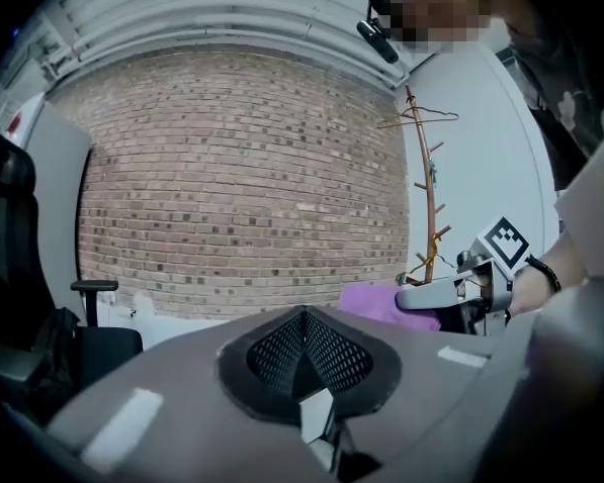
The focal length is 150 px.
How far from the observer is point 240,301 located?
84.0 cm

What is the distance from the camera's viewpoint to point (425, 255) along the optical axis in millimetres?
1088

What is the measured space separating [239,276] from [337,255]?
62.9 centimetres

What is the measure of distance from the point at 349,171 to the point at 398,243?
0.733 m

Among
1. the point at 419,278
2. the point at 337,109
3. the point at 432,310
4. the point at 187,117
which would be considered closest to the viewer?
the point at 432,310

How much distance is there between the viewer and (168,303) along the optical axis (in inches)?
27.98

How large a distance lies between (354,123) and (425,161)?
77.7 centimetres

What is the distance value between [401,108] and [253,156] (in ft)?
5.467

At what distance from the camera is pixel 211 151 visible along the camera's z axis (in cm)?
73.0

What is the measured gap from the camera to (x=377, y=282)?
3.719ft

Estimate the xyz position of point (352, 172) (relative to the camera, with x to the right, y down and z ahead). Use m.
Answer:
(0.365, -0.499, 1.008)

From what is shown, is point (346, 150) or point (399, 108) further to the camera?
point (399, 108)

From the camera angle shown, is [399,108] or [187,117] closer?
[187,117]

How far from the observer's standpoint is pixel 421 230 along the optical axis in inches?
44.19

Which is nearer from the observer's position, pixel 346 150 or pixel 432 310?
pixel 432 310

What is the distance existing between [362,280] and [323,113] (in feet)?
4.212

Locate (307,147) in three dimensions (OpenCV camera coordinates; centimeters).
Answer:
(3.2, -61.8, 89.6)

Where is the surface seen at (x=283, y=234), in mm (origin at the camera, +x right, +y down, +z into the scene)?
(-107, -38, 893)

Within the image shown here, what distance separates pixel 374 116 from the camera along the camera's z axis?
1056 millimetres

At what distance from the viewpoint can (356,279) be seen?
1067mm

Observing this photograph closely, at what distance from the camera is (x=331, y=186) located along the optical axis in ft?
3.161

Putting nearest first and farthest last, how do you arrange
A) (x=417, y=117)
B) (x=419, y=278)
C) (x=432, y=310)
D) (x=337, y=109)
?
1. (x=432, y=310)
2. (x=417, y=117)
3. (x=337, y=109)
4. (x=419, y=278)

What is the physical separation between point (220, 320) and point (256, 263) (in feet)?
1.406
